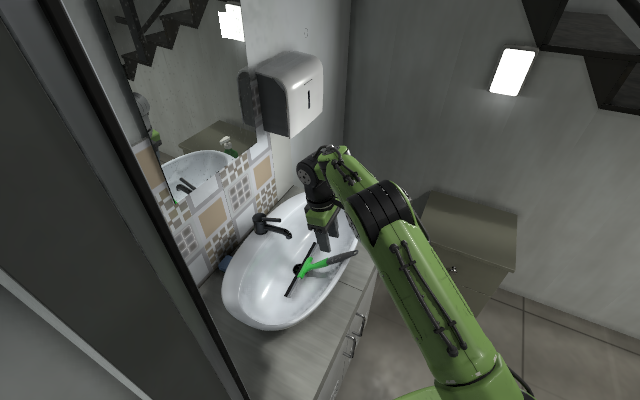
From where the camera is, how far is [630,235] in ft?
4.364

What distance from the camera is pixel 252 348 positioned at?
79.9 centimetres

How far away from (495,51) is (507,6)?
0.480 ft

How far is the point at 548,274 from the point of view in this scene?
163.5cm

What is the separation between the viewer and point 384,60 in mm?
1367

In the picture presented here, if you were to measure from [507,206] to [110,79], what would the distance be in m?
1.643

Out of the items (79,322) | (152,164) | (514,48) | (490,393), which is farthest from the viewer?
(514,48)

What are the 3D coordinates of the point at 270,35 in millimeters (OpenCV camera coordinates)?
(-144, -478, 886)

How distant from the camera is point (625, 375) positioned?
148.6cm

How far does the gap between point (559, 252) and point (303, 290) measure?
1400mm

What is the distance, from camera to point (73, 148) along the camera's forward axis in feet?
0.654

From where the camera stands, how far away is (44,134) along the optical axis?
0.600 feet

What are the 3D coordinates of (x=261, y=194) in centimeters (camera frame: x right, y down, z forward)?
(-21.0, -2.0, 109.5)

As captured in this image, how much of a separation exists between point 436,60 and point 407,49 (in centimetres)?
13.0

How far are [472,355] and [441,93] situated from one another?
4.031 ft

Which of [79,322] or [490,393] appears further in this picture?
[490,393]

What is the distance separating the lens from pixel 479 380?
0.355m

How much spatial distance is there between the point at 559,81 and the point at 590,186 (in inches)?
19.19

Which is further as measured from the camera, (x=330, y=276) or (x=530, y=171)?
(x=530, y=171)

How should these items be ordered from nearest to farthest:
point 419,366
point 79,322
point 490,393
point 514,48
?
1. point 79,322
2. point 490,393
3. point 514,48
4. point 419,366

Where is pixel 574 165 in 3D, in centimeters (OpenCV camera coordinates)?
(105.9, -14.4, 126.8)

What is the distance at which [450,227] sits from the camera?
56.45 inches

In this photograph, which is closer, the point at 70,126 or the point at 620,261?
the point at 70,126
